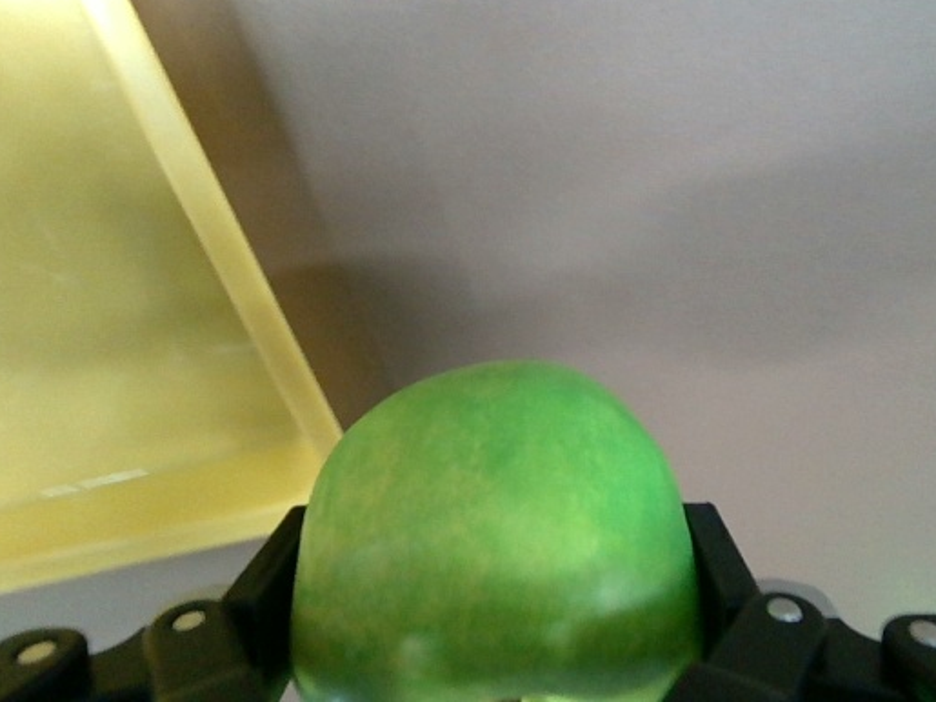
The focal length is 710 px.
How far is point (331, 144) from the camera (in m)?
0.246
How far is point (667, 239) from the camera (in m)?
0.266
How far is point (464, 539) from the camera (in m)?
0.110
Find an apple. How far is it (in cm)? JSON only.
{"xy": [497, 548], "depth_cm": 10.9}
